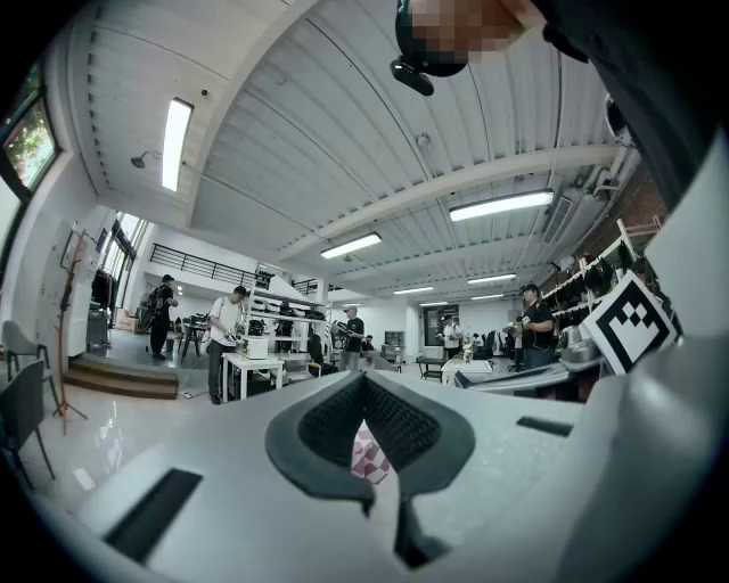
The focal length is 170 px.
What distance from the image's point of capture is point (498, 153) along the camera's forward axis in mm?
1226

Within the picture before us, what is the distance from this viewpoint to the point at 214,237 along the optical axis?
8.253 feet

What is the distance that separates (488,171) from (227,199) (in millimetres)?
3300

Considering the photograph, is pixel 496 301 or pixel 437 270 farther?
pixel 496 301

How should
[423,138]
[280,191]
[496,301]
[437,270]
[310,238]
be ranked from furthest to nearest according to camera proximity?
[496,301] → [437,270] → [310,238] → [280,191] → [423,138]

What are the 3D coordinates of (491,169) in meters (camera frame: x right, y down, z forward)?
(1.345, -1.259, 1.331)

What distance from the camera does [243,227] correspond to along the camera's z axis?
8.511 feet

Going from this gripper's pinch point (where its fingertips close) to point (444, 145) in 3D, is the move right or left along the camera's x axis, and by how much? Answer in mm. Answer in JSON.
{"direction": "right", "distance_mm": 791}

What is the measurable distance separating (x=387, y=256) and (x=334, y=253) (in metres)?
1.46

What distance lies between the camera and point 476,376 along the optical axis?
1.60 m

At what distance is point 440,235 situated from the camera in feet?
9.52

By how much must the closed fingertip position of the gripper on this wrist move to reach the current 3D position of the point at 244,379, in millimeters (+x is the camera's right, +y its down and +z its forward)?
(-1397, 1013, 1518)

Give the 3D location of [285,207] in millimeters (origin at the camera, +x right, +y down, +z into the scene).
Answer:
(-1142, -1188, 2250)

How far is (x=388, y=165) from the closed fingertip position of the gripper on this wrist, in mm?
2059

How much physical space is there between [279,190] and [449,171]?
2080mm

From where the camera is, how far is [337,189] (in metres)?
1.96

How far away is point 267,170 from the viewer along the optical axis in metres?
1.57

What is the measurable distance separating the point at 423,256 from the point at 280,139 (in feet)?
11.09

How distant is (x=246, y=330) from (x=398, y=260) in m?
3.47

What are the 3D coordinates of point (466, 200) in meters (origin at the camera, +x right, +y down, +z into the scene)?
(1.421, -1.213, 2.006)

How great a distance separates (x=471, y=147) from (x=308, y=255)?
3.56 meters

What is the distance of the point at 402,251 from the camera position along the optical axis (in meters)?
3.57

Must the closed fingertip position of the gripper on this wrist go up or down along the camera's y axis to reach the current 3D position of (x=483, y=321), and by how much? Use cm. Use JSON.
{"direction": "down", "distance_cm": 111.1}

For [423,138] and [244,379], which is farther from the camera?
[244,379]

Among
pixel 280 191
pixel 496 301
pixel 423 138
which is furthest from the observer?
pixel 496 301

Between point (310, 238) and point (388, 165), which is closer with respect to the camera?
point (388, 165)

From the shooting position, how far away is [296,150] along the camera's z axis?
54.83 inches
